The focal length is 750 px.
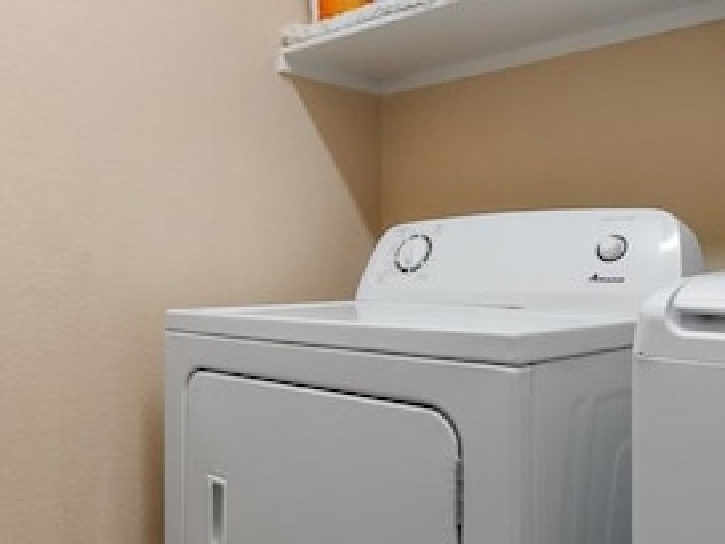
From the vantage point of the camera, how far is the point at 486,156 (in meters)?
1.85

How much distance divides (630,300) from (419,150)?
844 millimetres

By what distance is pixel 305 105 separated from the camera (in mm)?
1853

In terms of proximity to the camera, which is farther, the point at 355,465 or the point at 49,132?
the point at 49,132

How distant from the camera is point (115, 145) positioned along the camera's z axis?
1444mm

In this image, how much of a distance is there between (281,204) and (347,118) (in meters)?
0.35

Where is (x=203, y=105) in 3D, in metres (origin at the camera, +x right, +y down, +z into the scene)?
(-0.35, -0.36, 1.61)

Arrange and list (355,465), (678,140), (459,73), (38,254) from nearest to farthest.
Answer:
1. (355,465)
2. (38,254)
3. (678,140)
4. (459,73)

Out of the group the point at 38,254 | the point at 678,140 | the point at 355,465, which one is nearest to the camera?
the point at 355,465

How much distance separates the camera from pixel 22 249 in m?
1.30

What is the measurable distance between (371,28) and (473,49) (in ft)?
0.95

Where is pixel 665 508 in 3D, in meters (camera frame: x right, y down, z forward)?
(0.29, 0.23, 0.77)

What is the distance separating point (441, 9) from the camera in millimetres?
1520

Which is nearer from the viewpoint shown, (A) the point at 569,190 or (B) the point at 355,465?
(B) the point at 355,465

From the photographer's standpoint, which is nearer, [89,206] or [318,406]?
[318,406]

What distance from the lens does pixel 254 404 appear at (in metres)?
1.18

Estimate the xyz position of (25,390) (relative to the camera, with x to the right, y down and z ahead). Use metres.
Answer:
(-0.61, 0.21, 1.30)

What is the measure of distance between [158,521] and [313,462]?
0.58 metres

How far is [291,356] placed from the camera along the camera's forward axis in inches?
44.4

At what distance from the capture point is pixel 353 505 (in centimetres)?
105

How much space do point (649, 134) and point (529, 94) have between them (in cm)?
30

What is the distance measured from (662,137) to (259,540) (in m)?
1.10

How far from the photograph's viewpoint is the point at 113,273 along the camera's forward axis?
1.43m
